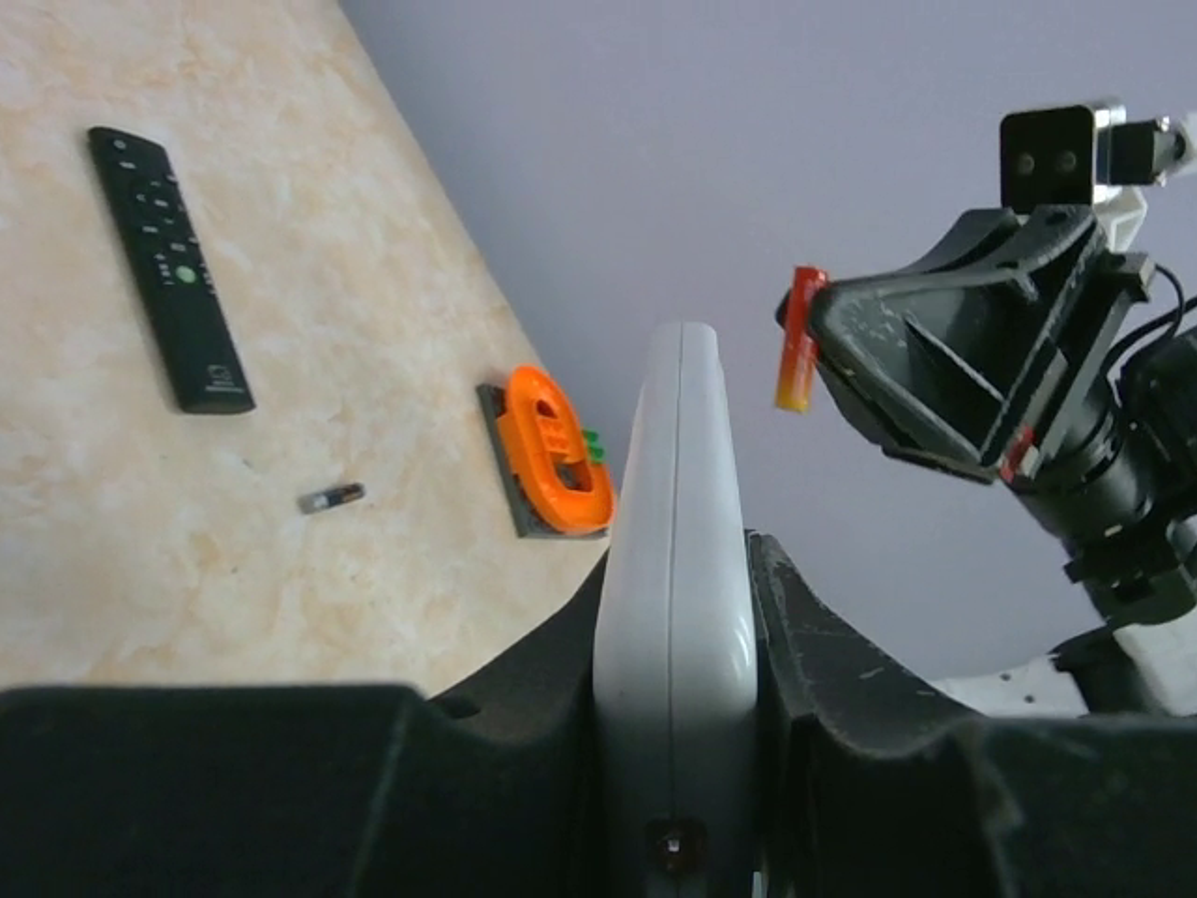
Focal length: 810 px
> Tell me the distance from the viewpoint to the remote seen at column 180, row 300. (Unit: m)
0.398 m.
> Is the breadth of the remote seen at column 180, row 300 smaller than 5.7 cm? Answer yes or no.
yes
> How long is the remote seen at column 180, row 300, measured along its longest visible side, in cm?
It comes to about 15.7 cm.
